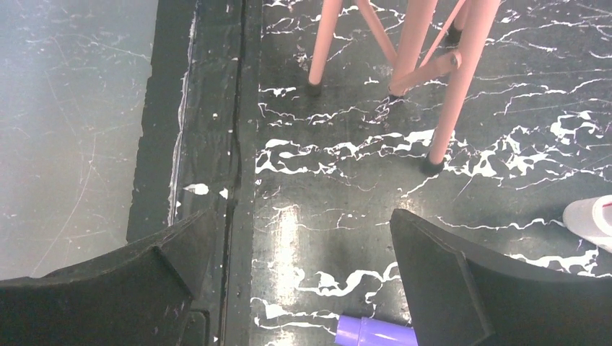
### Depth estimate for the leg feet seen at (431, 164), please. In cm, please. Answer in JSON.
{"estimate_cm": 32.3}

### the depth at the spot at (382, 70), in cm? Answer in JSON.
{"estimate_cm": 35.5}

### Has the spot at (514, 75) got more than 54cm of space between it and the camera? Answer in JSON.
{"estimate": false}

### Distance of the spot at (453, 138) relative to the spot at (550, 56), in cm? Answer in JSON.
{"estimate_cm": 13.8}

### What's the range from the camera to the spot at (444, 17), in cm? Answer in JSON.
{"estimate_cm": 35.8}

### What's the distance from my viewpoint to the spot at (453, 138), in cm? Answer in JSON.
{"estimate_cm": 32.6}

